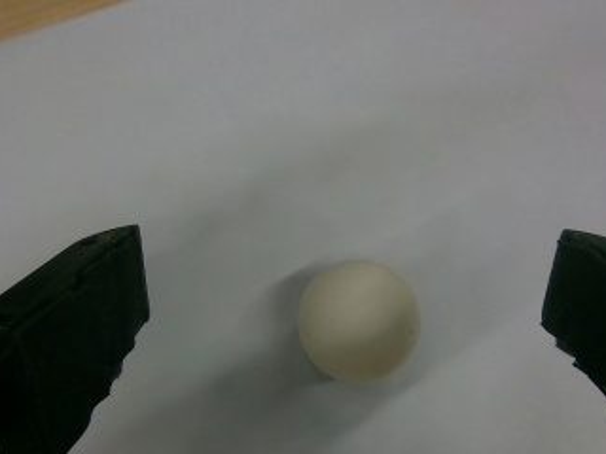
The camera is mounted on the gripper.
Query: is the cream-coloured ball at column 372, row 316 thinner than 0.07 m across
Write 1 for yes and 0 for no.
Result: 1
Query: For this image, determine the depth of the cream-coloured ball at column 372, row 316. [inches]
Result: 4.8
